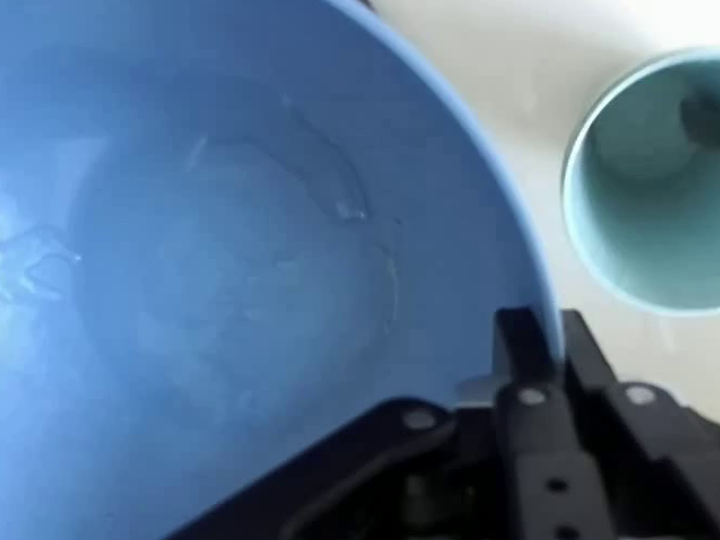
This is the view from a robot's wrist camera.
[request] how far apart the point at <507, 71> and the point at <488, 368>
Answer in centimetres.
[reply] 24.5 cm
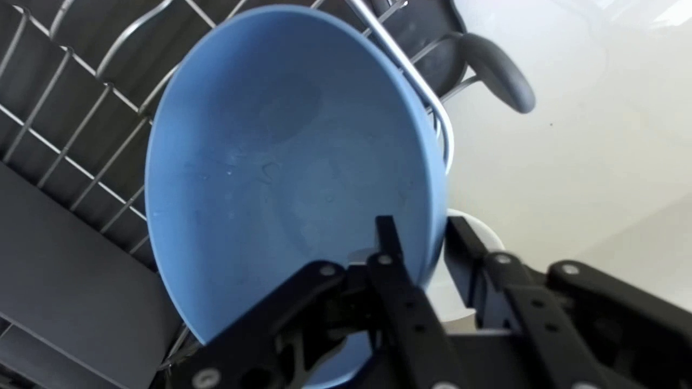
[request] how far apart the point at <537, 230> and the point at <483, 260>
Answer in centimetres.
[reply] 25.2 cm
